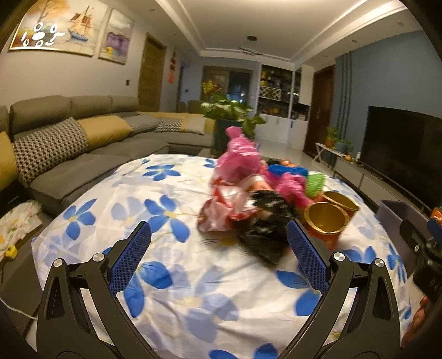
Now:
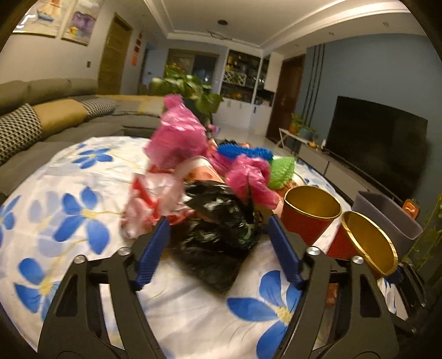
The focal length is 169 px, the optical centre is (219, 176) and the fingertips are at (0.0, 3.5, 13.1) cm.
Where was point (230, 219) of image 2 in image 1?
[282, 212]
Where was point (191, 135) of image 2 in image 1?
[251, 159]
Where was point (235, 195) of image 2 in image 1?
[284, 199]
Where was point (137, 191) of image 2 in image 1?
[217, 197]
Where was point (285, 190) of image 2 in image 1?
[317, 199]
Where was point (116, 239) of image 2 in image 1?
[194, 233]
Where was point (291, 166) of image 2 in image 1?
[322, 180]
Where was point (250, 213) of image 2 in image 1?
[293, 211]
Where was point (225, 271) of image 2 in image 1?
[276, 251]
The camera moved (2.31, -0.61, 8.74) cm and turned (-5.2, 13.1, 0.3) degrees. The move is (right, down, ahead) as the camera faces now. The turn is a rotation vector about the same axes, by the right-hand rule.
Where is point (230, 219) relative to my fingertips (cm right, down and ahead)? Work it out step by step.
Match in image 1: (282, 212)
Lens distortion: too large to triangulate
Estimated depth ≈ 12.4 cm
Right of the camera = (x - centre x) × depth / focal length = (230 - 219) × 12.4 / 169 = 0.8 cm
Down from the camera = (y - centre y) × depth / focal length = (219 - 176) × 12.4 / 169 = 3.2 cm
From the fingertips = (right, down, depth) - fingertips = (0.8, 3.2, 12.4) - (0.0, 3.5, 13.1) = (0.8, -0.3, -0.7) cm
Would closing now pinch that exact spot? yes
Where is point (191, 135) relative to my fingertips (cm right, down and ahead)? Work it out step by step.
Match in image 1: (251, 159)
Lens distortion: too large to triangulate
Estimated depth ≈ 19.7 cm
Right of the camera ≈ -3.4 cm
Down from the camera ≈ -4.9 cm
From the fingertips = (right, down, depth) - fingertips = (-3.4, -4.9, 19.7) - (0.0, 3.5, 13.1) = (-3.4, -8.4, 6.6) cm
Would closing now pinch that exact spot? no
